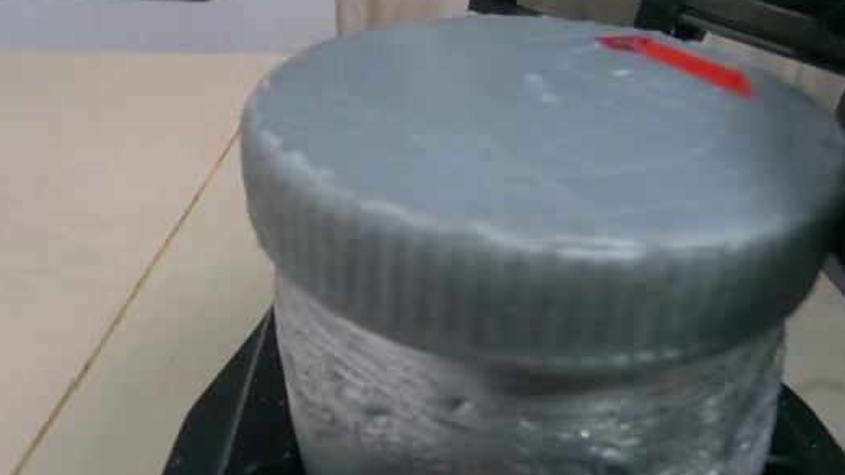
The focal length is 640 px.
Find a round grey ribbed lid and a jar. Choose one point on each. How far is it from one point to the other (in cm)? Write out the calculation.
Round grey ribbed lid: pixel (504, 251), depth ~ 4.9 cm
Jar: pixel (595, 283), depth ~ 4.9 cm
Offset across the image ~ 0.7 cm
Depth offset = 4.9 - 4.9 = 0.0 cm
Straight-line distance = sqrt(offset across the image**2 + depth offset**2) = sqrt(0.7**2 + 0.0**2) = 0.7 cm
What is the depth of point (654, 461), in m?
0.054
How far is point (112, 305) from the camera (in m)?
0.334
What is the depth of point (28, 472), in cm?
25.0
